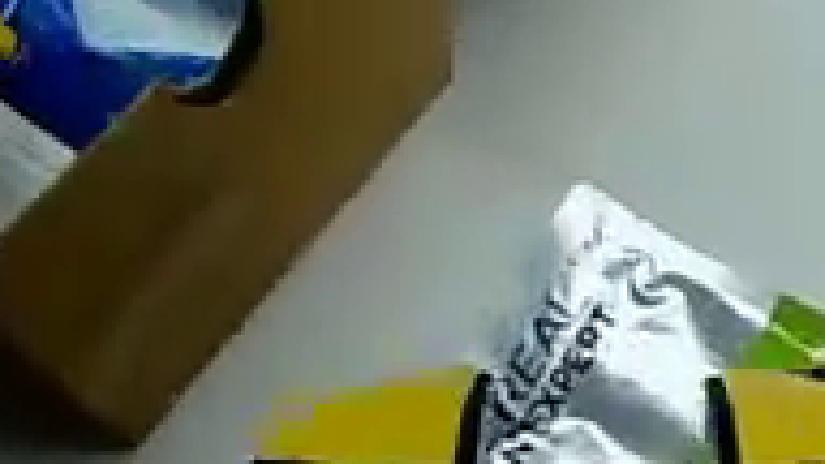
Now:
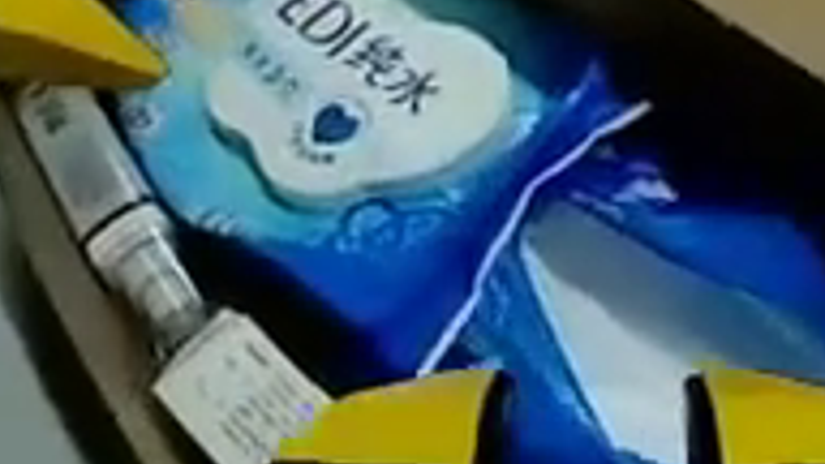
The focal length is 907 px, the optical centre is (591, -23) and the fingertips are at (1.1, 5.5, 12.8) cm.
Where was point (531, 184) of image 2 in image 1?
out of view
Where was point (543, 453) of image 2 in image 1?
[47, 50]
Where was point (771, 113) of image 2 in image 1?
out of view
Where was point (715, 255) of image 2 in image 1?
out of view
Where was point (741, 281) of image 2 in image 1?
out of view
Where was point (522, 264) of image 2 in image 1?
out of view
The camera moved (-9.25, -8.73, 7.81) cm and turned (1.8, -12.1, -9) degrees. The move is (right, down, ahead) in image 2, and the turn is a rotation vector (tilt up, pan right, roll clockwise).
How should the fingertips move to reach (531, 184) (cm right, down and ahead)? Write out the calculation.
Match in image 1: out of view, so can't triangulate
Estimated depth ≈ 21.2 cm
Right of the camera ≈ -1.4 cm
Down from the camera ≈ 5.0 cm
From the fingertips = (right, down, depth) - fingertips = (-1.4, 5.0, 21.2) - (1.1, 5.5, 12.8) = (-2.5, -0.5, 8.4) cm
Between the fingers? no
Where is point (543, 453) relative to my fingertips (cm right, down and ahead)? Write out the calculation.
Match in image 1: (47, 50)
Lens distortion: too large to triangulate
Estimated depth ≈ 16.6 cm
Right of the camera ≈ -1.0 cm
Down from the camera ≈ 9.7 cm
From the fingertips = (right, down, depth) - fingertips = (-1.0, 9.7, 16.6) - (1.1, 5.5, 12.8) = (-2.1, 4.2, 3.8) cm
Between the fingers? no
